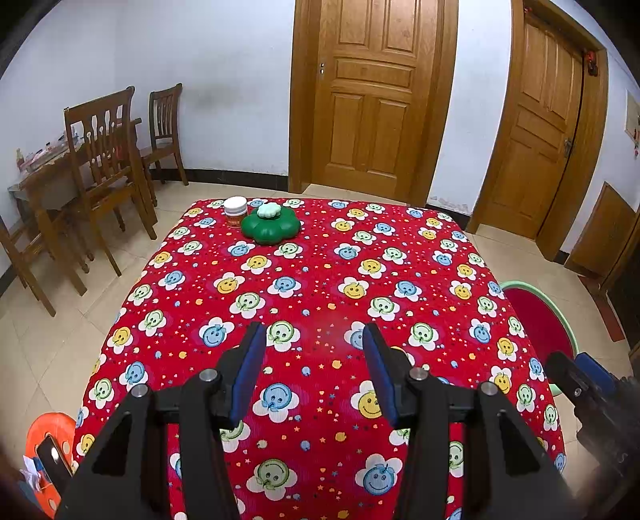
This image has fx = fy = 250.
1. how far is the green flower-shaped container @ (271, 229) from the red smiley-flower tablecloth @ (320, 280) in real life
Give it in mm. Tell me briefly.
Roughly 115 millimeters in a straight line.
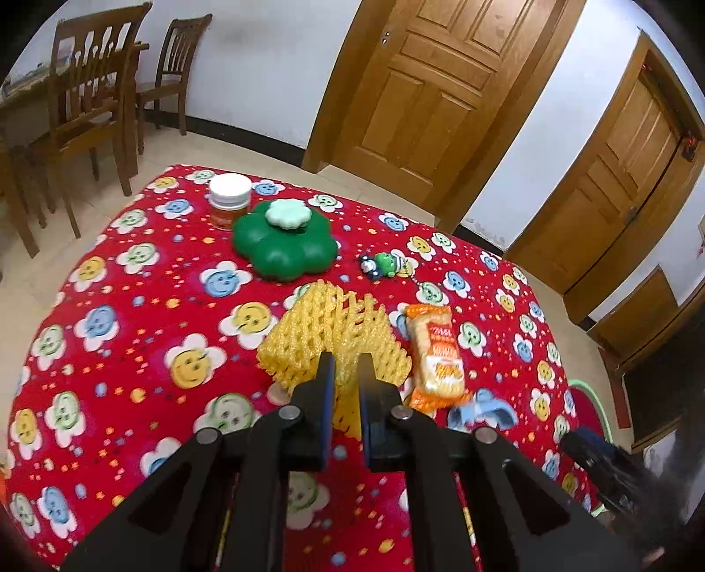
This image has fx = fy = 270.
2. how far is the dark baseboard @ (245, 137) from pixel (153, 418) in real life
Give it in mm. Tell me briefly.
Roughly 1767 millimeters in a straight line.
